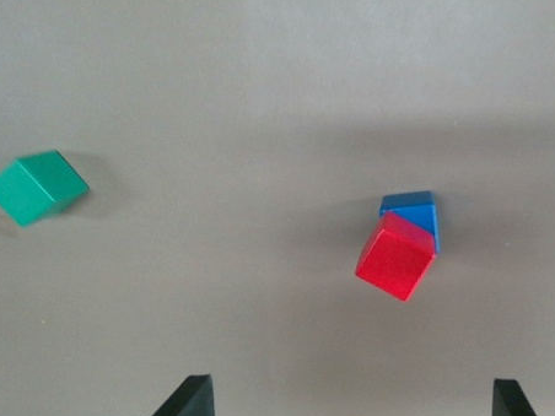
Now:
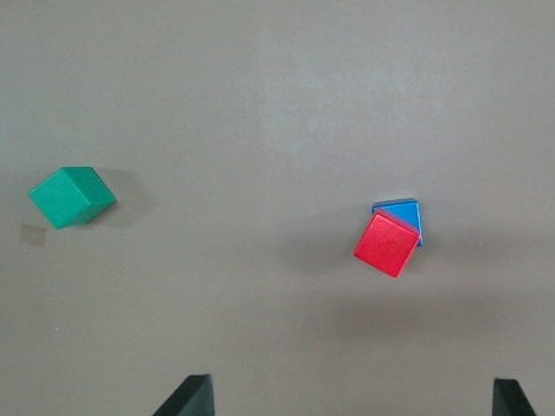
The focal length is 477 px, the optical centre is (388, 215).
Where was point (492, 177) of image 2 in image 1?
[527, 166]
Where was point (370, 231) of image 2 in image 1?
[374, 248]
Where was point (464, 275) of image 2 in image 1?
[488, 277]
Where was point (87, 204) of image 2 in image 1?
[52, 201]
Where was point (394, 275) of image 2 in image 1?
[403, 298]
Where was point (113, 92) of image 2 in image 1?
[71, 62]
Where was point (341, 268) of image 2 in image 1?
[347, 266]
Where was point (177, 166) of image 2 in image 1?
[154, 150]
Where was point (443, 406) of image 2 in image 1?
[459, 410]
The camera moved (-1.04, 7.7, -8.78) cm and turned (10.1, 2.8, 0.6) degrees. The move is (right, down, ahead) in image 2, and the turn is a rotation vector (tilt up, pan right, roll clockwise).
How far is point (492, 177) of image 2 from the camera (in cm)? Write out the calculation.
Match in image 1: (527, 166)
Lens distortion: small
With the camera's turn undone = (527, 166) rotated by (-10.1, -2.8, -0.6) degrees = (502, 249)
Disparity in y = 249 − 177 = 72 px
Pixels from centre = 249 − 215 = 34 px
Depth = (focal length × move down − pixels from centre × move ahead) / disparity = (477 × 7.7 − 34 × (-8.78)) / 72 = (3672.9 − (-298.52)) / 72 = 3971.42 / 72 = 55.2 cm
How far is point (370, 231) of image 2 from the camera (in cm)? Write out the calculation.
Match in image 1: (374, 248)
Lens distortion: small
With the camera's turn undone = (374, 248) rotated by (-10.1, -2.8, -0.6) degrees = (351, 335)
Disparity in y = 335 − 231 = 104 px
Pixels from centre = 335 − 215 = 120 px
Depth = (focal length × move down − pixels from centre × move ahead) / disparity = (477 × 7.7 − 120 × (-8.78)) / 104 = (3672.9 − (-1053.6)) / 104 = 4726.5 / 104 = 45.4 cm
